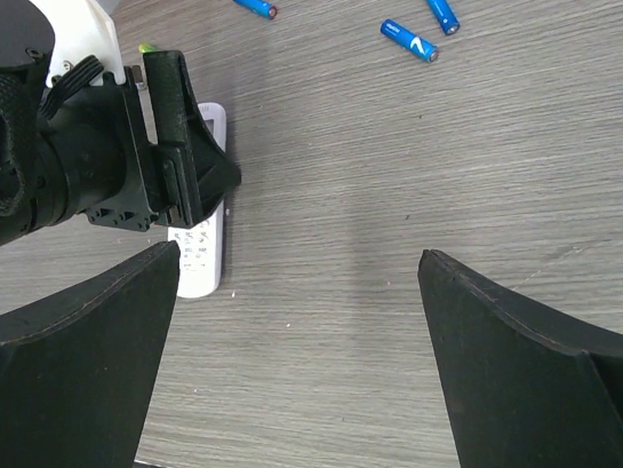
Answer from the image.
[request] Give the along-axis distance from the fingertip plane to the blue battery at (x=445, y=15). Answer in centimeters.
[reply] ~18.7 centimetres
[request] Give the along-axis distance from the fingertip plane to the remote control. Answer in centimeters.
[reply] ~9.9 centimetres
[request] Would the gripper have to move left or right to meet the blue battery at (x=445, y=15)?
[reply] Right
